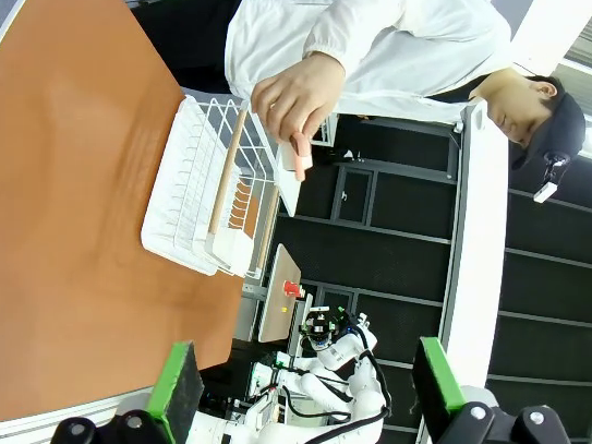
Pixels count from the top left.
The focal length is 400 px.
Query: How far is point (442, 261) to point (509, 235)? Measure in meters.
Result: That's roughly 1.15 m.
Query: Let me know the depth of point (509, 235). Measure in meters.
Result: About 5.16 m from the camera.
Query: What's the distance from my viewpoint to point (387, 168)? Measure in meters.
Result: The camera is 5.56 m from point (387, 168).
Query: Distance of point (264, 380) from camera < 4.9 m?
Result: yes
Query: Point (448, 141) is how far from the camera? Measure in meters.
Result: Looks like 5.59 m.
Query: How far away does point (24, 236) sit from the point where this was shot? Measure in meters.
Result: The depth is 0.39 m.
